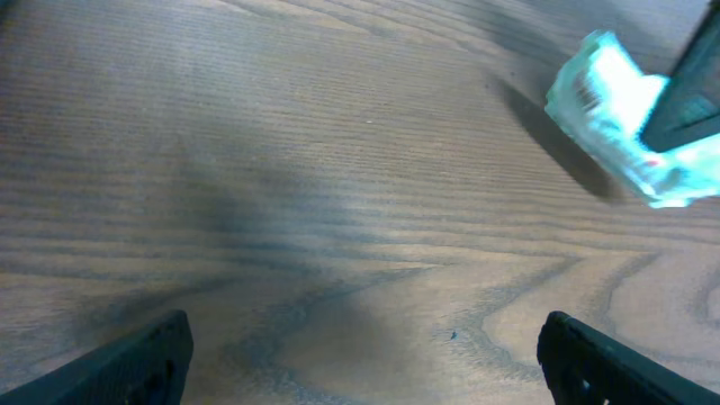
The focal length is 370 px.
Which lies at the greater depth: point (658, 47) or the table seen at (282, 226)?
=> Point (658, 47).
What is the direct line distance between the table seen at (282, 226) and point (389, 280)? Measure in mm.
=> About 63 mm.
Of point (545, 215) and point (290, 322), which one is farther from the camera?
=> Point (545, 215).
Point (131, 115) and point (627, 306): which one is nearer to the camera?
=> Point (131, 115).
